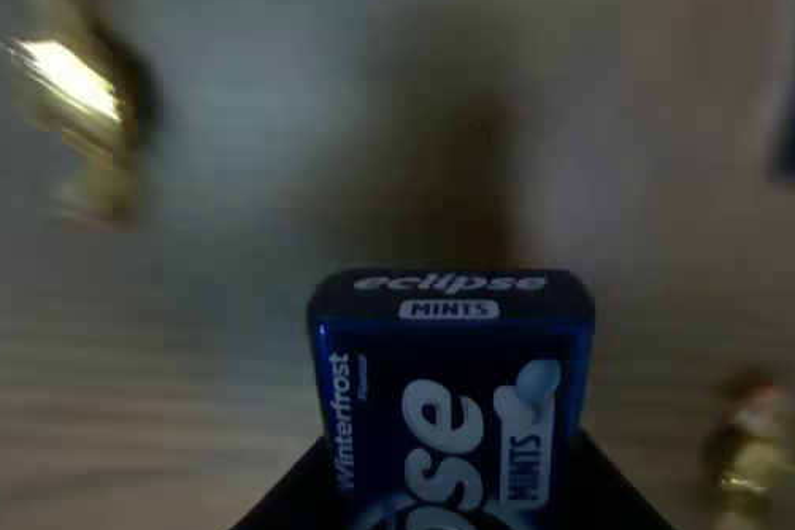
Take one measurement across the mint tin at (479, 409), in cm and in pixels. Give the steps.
Actual size ≈ 3.3 cm
Edge pixels: (321, 409), (581, 409)
Size in the image = 581 - 321 = 260 px
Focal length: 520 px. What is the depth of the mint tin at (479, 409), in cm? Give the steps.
Distance = focal length * actual size / size in the image = 520 * 3.3 / 260 = 6.6 cm
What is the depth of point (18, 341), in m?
0.132
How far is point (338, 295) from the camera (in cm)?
6.7
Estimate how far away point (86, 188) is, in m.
0.121
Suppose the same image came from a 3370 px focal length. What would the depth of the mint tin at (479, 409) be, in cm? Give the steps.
Distance = focal length * actual size / size in the image = 3370 * 3.3 / 260 = 42.8 cm
